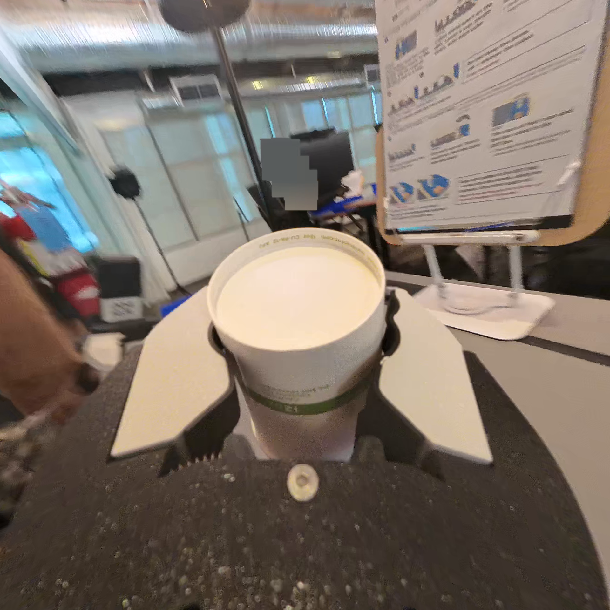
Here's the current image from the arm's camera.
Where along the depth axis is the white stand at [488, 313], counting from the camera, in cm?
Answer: It's 46.9 centimeters away.
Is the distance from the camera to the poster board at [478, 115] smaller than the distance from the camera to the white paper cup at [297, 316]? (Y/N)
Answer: N
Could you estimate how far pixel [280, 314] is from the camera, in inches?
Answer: Approximately 3.4 inches.
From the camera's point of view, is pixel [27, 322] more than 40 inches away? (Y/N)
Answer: N
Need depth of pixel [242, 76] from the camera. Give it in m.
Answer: Depth: 4.300 meters.
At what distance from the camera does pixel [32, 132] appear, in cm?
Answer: Approximately 333.6 centimeters.
